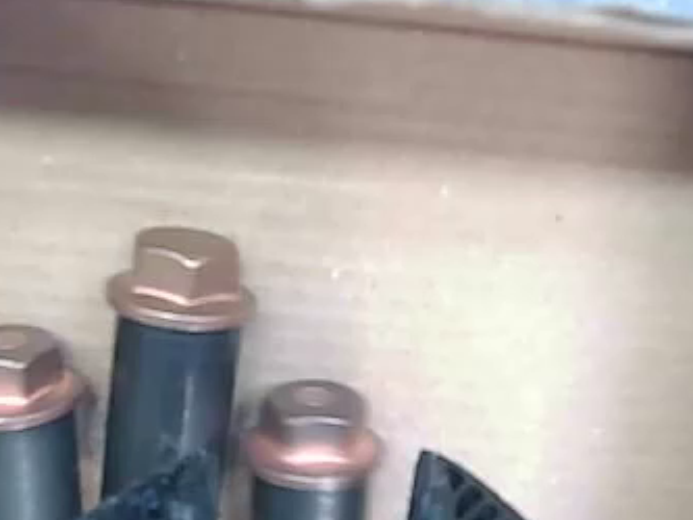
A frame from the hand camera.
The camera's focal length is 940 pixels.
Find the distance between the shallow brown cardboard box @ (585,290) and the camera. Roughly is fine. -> About 14 centimetres.
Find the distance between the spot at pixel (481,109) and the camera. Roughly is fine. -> About 14 centimetres.
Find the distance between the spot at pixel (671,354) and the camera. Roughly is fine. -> About 15 centimetres.
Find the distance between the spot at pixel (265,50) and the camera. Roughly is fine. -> About 13 centimetres.
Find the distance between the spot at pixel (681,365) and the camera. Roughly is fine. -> About 15 centimetres.
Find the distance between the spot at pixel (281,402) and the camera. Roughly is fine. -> About 13 centimetres.
